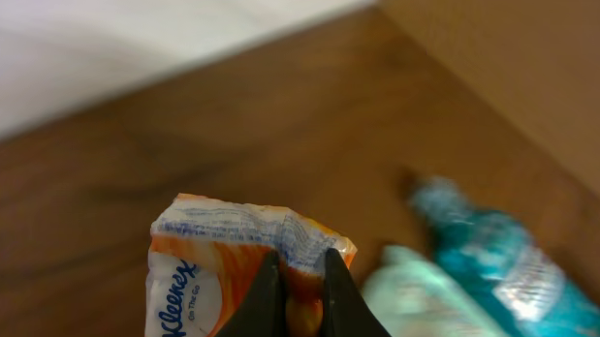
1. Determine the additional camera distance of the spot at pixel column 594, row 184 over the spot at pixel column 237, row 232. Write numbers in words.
two hundred thirty-four millimetres
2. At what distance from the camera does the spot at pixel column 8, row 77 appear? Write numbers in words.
two hundred six millimetres
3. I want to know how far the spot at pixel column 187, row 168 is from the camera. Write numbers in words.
two hundred thirty-five millimetres
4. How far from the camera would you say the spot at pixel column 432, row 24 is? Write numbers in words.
three hundred sixty-two millimetres
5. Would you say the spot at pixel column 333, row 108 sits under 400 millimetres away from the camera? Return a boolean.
true
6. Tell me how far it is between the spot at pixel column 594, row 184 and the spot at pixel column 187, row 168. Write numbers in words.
four hundred fourteen millimetres
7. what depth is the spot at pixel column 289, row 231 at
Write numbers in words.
one hundred millimetres
